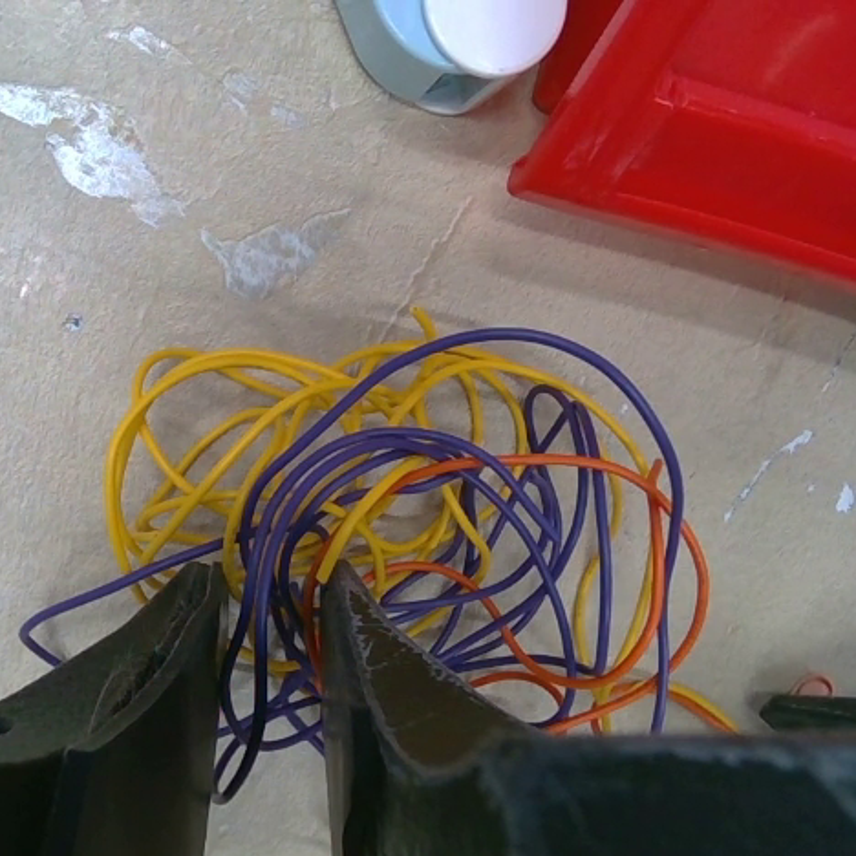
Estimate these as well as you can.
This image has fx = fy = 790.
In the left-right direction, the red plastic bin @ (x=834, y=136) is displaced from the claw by 9.6 cm right.
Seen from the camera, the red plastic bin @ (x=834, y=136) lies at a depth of 13.1 cm.
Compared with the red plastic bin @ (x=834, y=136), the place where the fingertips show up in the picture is lower.
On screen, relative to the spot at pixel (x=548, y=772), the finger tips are higher.
